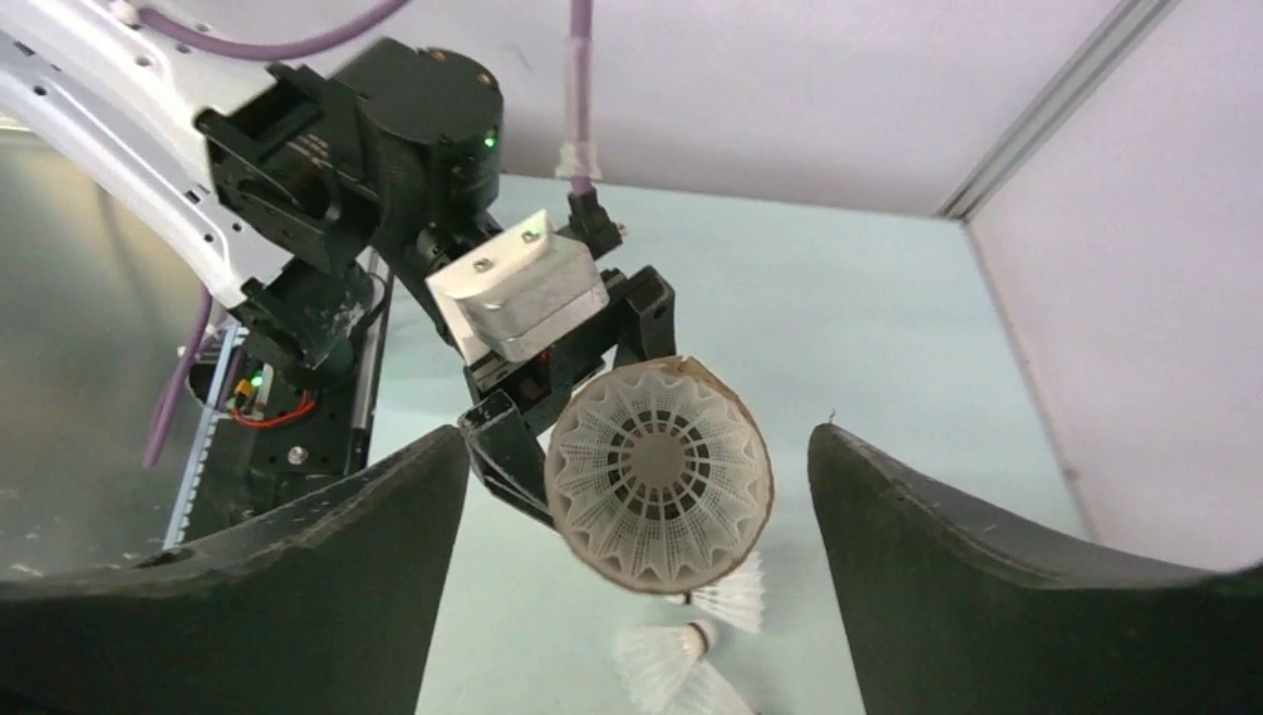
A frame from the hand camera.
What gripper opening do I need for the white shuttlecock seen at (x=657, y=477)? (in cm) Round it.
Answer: Approx. 7 cm
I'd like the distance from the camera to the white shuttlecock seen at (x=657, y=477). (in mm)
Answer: Approx. 212 mm
